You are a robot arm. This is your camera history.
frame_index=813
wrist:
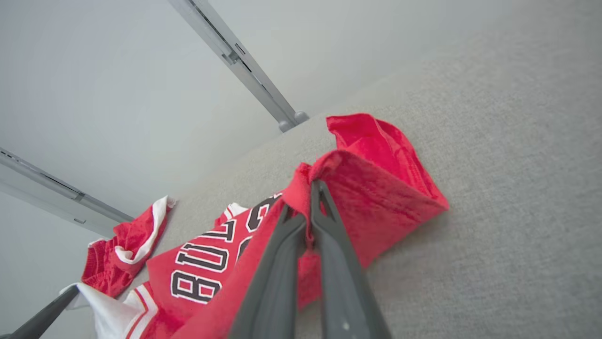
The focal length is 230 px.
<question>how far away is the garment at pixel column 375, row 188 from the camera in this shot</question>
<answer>About 15.2 cm</answer>
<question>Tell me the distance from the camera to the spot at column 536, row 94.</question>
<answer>About 19.9 cm</answer>
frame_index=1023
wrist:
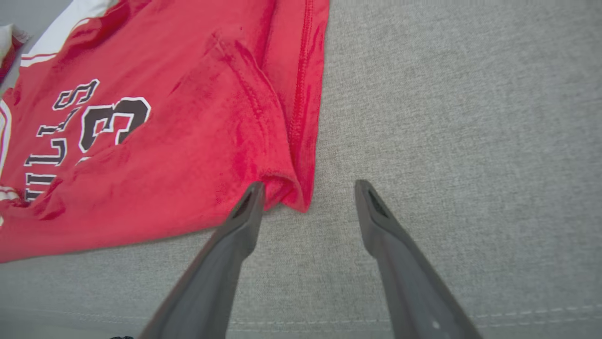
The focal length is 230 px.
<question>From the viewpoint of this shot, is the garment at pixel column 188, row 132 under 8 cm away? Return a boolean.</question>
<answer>False</answer>
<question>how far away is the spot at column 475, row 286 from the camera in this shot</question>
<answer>About 10.3 cm</answer>
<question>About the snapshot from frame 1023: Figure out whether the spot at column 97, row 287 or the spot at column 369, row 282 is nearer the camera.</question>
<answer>The spot at column 369, row 282</answer>
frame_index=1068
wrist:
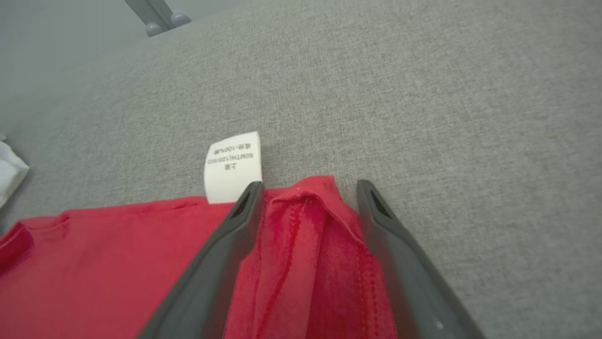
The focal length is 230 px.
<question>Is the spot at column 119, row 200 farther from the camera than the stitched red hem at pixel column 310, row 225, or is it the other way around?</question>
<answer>The spot at column 119, row 200</answer>
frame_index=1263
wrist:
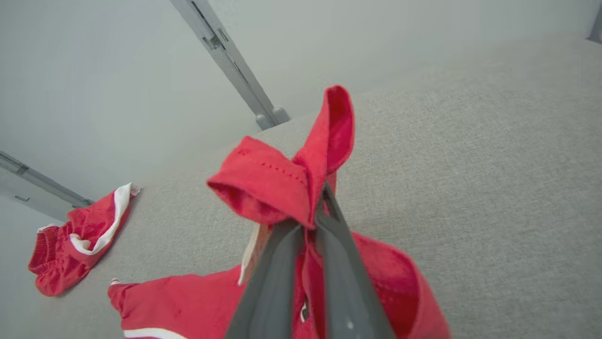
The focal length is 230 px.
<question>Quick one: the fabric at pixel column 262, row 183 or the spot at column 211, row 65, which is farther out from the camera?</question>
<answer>The spot at column 211, row 65</answer>
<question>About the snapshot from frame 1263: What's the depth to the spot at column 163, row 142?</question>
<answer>About 86.3 cm</answer>
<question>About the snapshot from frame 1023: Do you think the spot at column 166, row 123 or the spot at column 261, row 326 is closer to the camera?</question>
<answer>The spot at column 261, row 326</answer>
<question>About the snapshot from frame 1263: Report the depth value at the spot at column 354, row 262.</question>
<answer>About 6.3 cm</answer>
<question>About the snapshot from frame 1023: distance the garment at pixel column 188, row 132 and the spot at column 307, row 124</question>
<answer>About 8.0 cm</answer>
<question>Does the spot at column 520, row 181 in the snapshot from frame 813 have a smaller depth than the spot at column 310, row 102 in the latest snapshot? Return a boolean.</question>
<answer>True</answer>
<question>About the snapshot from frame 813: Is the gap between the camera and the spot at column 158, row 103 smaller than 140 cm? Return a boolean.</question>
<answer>True</answer>
